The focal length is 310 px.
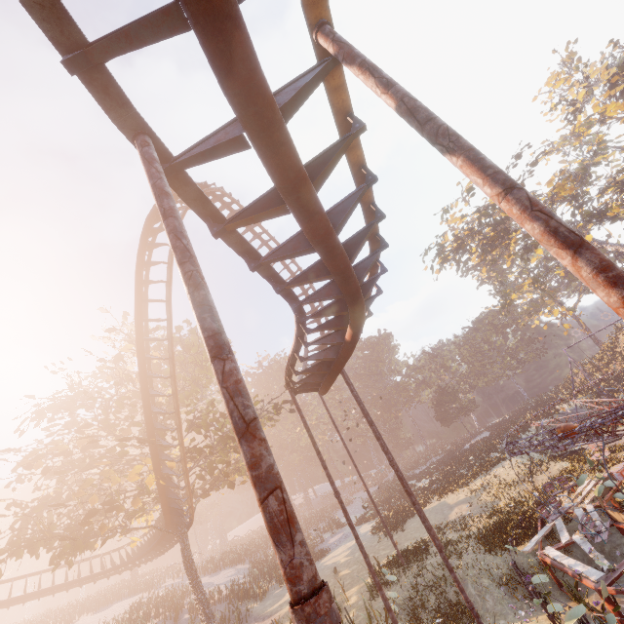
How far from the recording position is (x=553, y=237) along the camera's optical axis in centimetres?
175

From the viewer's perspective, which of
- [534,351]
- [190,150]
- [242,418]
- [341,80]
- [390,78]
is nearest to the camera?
[242,418]

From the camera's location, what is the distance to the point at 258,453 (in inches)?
65.9

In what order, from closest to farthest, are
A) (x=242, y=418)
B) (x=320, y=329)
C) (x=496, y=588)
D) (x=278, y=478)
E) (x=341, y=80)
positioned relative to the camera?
(x=278, y=478)
(x=242, y=418)
(x=341, y=80)
(x=320, y=329)
(x=496, y=588)

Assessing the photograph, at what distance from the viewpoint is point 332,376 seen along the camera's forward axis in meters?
9.65

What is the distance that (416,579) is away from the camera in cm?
1357

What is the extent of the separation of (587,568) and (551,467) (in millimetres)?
14400

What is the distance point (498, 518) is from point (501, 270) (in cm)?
5847

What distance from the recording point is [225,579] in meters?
32.2

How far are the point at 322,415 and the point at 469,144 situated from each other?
7744 cm

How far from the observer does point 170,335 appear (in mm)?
14578

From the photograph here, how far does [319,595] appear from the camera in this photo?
1.39 m

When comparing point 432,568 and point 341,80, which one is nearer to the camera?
point 341,80

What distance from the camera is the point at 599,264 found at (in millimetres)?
1622

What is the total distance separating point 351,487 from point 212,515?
35.8m

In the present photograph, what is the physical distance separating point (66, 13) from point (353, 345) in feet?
23.3

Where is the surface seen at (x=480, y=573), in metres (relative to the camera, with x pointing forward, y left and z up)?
(12.56, -6.77, -10.54)

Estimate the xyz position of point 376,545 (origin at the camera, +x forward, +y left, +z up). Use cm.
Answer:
(2216, -460, -1658)

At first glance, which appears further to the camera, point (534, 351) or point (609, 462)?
point (534, 351)

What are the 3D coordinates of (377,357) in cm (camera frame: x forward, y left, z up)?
(6669, -1407, -969)

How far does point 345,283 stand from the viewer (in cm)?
506

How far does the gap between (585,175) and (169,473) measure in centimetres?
4924

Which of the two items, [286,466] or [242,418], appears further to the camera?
[286,466]
